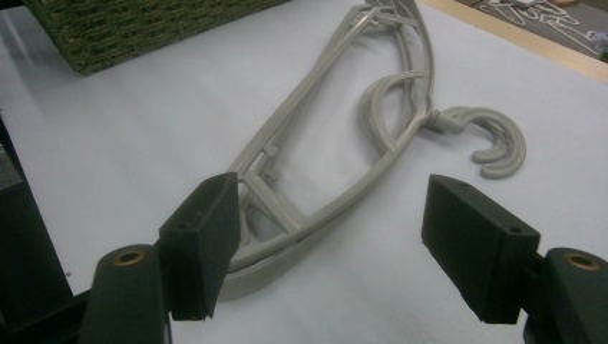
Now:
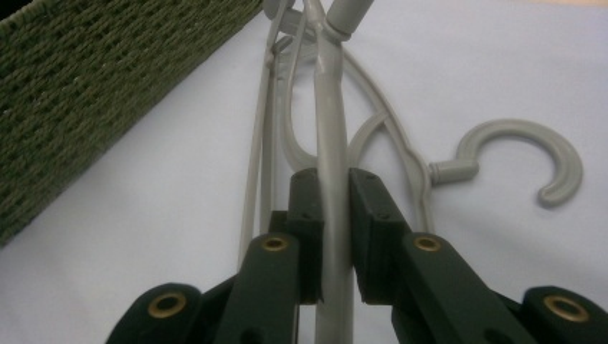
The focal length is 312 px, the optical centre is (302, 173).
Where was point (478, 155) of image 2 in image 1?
[464, 124]
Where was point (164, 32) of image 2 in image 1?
out of view
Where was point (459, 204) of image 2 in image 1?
[445, 146]
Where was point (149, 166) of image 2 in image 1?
[221, 61]
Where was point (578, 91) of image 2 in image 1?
[535, 110]
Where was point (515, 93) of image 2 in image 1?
[498, 99]
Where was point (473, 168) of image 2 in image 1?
[460, 128]
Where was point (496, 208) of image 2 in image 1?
[467, 154]
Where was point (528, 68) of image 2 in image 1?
[510, 88]
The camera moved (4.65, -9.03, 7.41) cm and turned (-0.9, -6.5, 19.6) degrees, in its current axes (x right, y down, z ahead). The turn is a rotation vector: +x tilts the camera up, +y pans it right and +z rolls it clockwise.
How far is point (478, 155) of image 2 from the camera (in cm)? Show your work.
Same point in image 1: (464, 124)
Lens distortion: small
Without the rotation = (464, 124) rotated by (0.9, 6.5, -19.6) degrees = (483, 54)
Disparity in y = 54 - 155 = -101 px
Pixels from centre = 54 - 173 = -119 px
Depth = (focal length * move down - pixels from centre * move ahead) / disparity = (312 * (-9.03) - (-119) * 7.41) / (-101) = (-2817.36 - (-881.79)) / (-101) = -1935.57 / (-101) = 19.2 cm
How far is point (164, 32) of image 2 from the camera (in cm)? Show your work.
Same point in image 1: out of view, so can't triangulate
Depth ~ 29.6 cm
